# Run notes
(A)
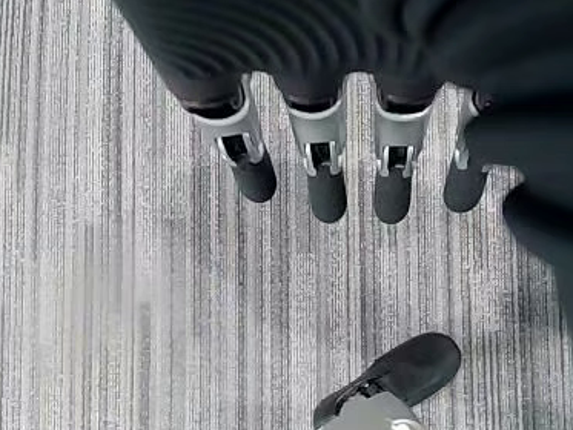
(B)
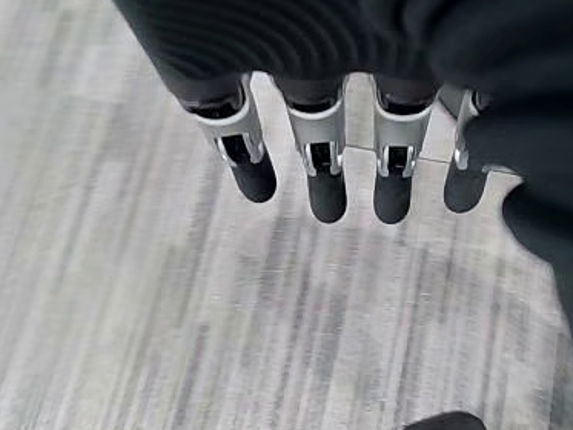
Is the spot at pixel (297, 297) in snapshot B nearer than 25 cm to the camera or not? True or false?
false
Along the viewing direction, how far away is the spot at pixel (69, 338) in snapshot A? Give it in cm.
~57.4 cm
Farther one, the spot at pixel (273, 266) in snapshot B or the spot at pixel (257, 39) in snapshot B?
the spot at pixel (273, 266) in snapshot B
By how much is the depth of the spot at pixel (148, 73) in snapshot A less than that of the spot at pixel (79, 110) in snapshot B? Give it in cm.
10.7 cm
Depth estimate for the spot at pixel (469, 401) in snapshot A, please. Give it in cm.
~47.1 cm
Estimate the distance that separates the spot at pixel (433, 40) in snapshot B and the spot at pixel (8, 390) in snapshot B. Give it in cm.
~67.3 cm
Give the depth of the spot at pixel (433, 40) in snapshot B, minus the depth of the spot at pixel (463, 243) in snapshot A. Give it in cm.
-43.7 cm
